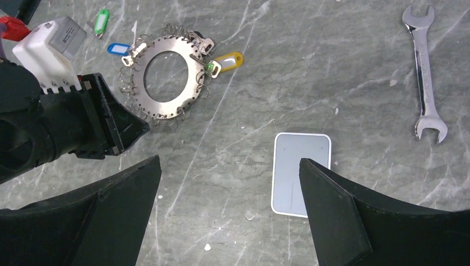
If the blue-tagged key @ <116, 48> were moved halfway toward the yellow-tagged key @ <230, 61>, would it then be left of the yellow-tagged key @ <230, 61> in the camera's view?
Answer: Yes.
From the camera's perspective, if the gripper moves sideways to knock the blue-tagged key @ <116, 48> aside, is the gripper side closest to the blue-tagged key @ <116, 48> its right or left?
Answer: Left.
